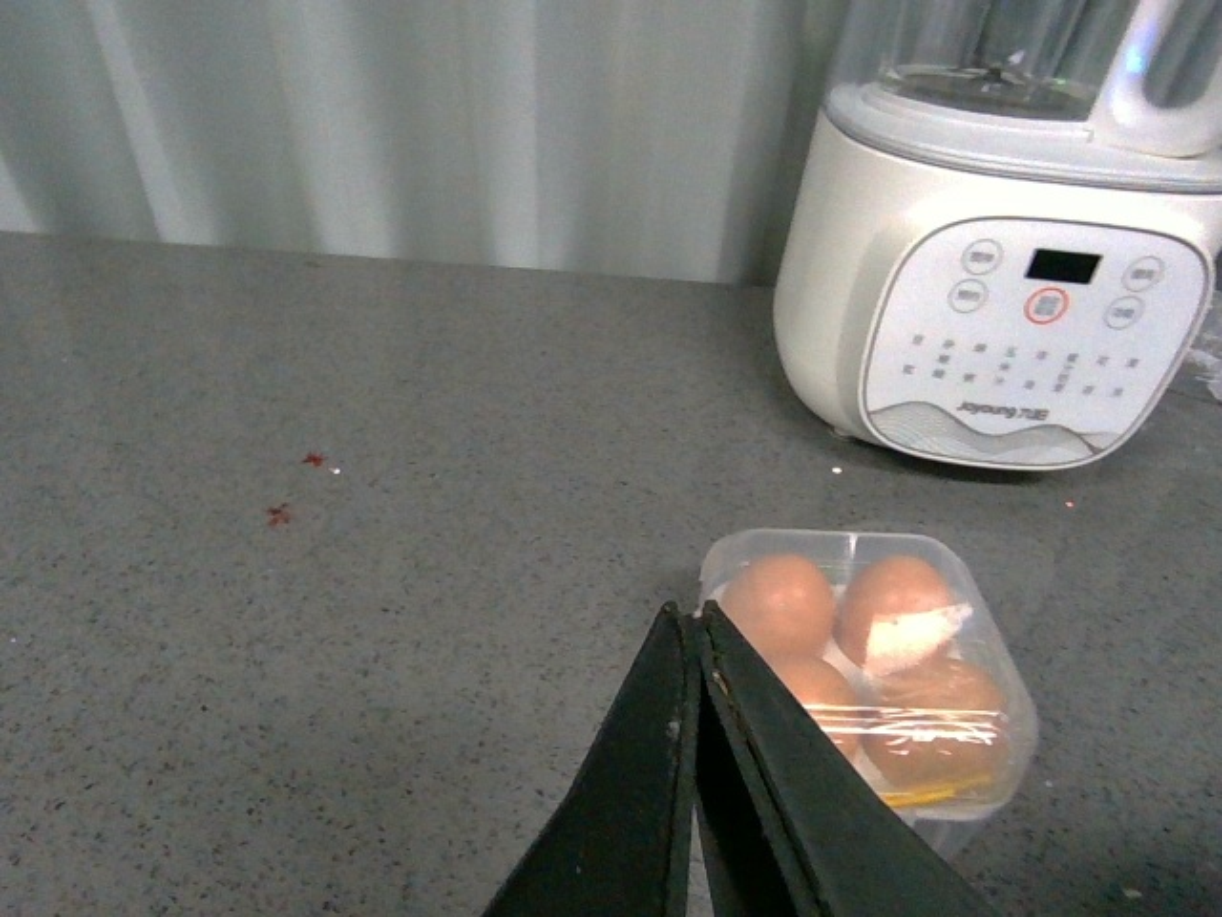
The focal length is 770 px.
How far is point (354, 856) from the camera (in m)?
0.24
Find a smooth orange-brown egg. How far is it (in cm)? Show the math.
Pixel: (940, 730)
Endpoints: (873, 727), (1003, 716)
Size in pixels = √((1003 − 873)² + (727 − 716)²) = 130 px
True size ≈ 3.7 cm
Depth = focal length × true size / size in pixels = 770 × 3.7 / 130 = 21.9 cm
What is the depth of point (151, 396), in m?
0.45
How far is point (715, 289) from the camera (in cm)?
65.2
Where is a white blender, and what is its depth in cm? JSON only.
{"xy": [995, 287], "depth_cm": 35.4}
